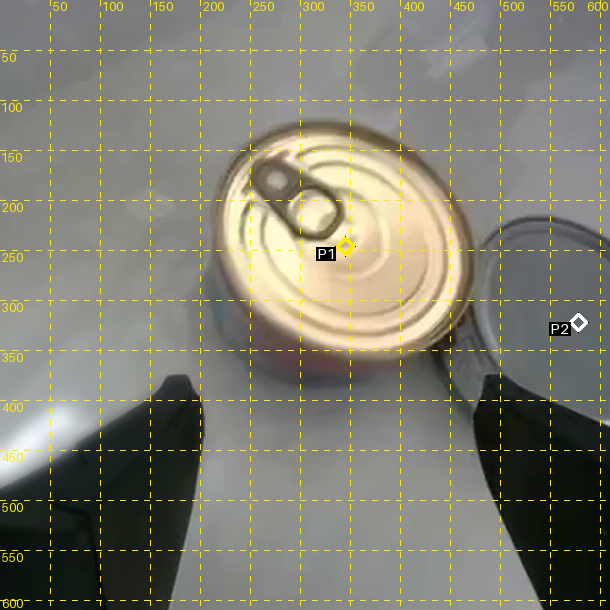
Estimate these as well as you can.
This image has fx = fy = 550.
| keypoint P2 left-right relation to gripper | Right. |
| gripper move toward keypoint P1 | Right 1 cm, up 2 cm, forward 7 cm. |
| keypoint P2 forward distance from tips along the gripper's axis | 8 cm. |
